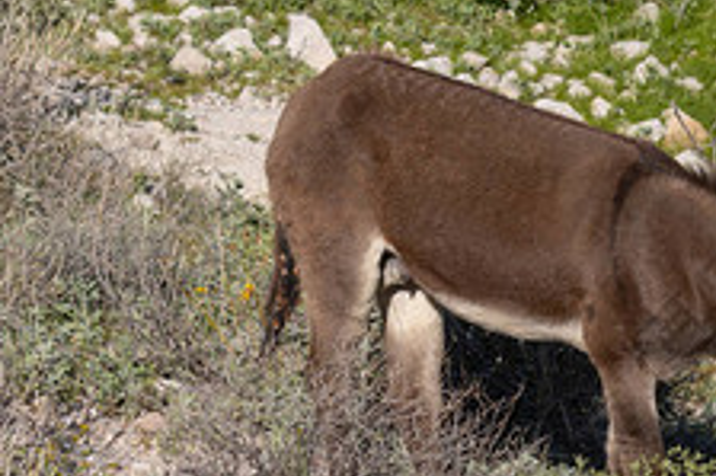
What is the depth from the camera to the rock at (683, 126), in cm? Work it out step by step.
Edges: (662, 136), (711, 136)
Physical size across the line of sight ≈ 29.5 cm
Apparent size = 711 − 662 = 49 px
Focal length ≈ 3150 px
Depth = focal length × physical size ÷ apparent size = 3150 × 29.5 ÷ 49 = 1896.4 cm
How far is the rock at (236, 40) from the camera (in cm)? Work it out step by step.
Edges: (209, 49), (256, 44)
Physical size across the line of sight ≈ 30.8 cm
Apparent size = √((256 − 209)² + (49 − 44)²) = 47 px
Depth = focal length × physical size ÷ apparent size = 3150 × 30.8 ÷ 47 = 2064.3 cm
